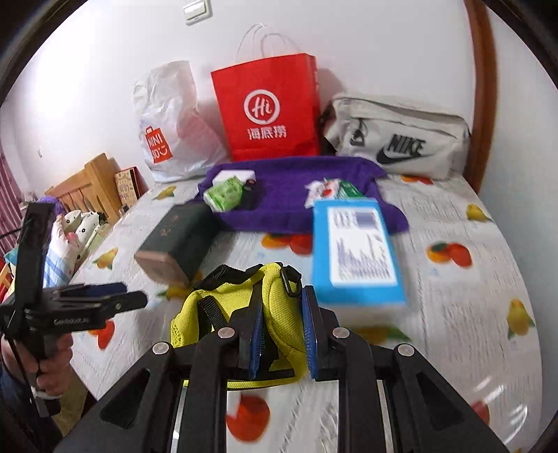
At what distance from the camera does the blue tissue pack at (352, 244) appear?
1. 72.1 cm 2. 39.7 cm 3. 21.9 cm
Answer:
3
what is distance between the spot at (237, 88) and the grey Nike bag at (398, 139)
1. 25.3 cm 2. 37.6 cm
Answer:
2
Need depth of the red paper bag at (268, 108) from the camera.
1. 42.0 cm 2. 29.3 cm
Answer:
1
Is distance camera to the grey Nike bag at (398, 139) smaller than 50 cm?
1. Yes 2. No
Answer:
1
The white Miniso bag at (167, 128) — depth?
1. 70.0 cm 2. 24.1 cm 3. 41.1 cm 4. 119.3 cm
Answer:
3
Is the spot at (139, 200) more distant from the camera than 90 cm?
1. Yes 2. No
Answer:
2
